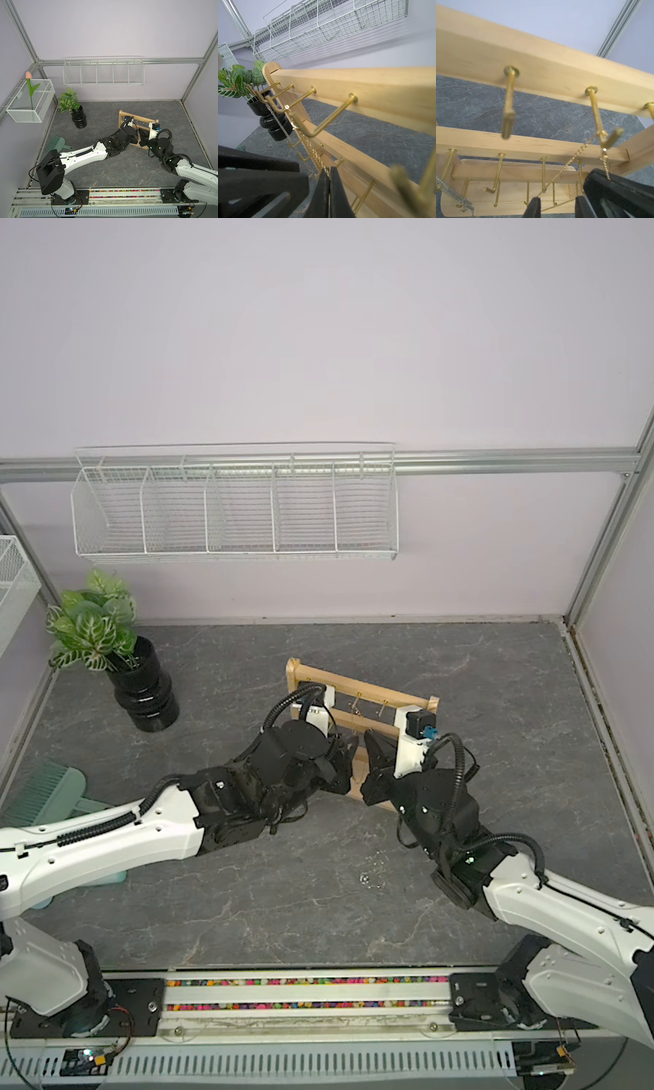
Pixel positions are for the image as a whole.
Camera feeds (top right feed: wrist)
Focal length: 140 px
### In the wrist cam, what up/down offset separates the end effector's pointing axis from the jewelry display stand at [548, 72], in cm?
8 centimetres up

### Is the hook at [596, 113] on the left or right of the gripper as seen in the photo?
Right

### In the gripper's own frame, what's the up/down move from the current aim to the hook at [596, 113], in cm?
6 centimetres up

